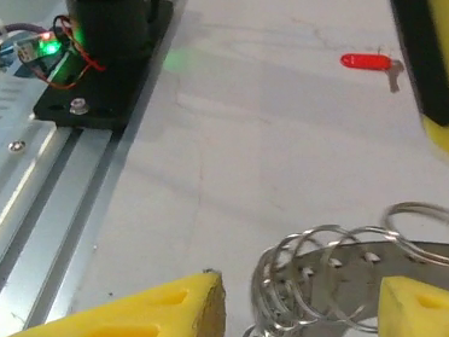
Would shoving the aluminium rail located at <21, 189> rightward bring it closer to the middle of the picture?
yes
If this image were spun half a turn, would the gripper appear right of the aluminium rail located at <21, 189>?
no
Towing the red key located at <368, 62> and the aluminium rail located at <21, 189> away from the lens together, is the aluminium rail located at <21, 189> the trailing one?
yes
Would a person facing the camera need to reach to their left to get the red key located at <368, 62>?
yes
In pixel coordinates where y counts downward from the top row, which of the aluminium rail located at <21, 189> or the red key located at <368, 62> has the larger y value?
the aluminium rail
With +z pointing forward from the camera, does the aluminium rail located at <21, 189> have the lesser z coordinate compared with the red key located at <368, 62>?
yes
